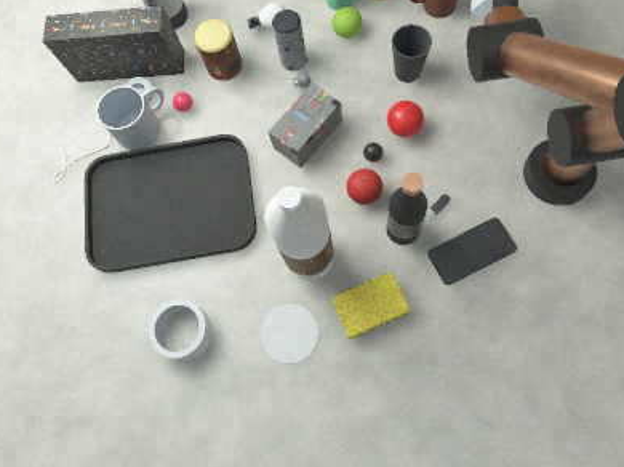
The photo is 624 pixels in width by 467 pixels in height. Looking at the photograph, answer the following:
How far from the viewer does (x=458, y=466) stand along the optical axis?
3.083ft

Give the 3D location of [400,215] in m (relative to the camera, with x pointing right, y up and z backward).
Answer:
(0.136, 0.029, -0.905)

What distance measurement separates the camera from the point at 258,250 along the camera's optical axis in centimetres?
106.4

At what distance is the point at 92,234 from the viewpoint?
3.587 ft

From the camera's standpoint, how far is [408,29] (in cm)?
106.1

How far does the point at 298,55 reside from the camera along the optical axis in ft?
3.645

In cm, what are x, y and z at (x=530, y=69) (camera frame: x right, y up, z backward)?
(31.7, 23.8, -83.7)

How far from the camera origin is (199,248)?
1.071 meters

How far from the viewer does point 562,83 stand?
2.571ft

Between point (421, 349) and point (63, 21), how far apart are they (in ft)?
2.874

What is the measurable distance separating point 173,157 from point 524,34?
26.05 inches

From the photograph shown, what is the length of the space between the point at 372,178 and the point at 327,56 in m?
0.308

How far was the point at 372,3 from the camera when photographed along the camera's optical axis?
119.4 cm

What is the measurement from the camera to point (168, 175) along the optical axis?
1117 millimetres

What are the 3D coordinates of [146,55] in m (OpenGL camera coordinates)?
(-0.321, 0.346, -1.112)
